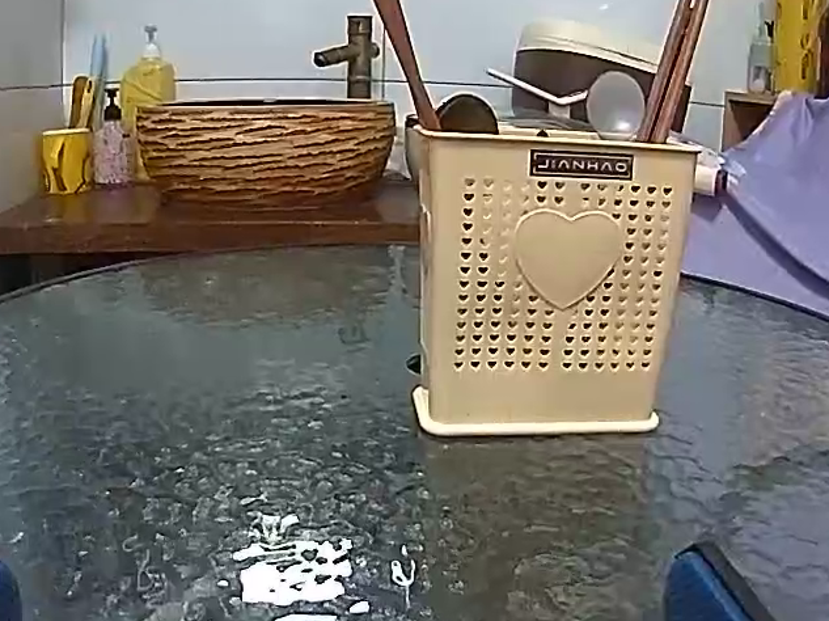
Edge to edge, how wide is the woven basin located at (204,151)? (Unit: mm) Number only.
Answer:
141
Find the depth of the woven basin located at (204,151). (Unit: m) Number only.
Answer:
1.039
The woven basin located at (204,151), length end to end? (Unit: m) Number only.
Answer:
0.348
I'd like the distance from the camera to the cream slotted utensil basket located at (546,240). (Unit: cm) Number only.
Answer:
38.5
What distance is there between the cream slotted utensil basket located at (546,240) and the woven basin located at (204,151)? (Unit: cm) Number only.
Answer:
73.7
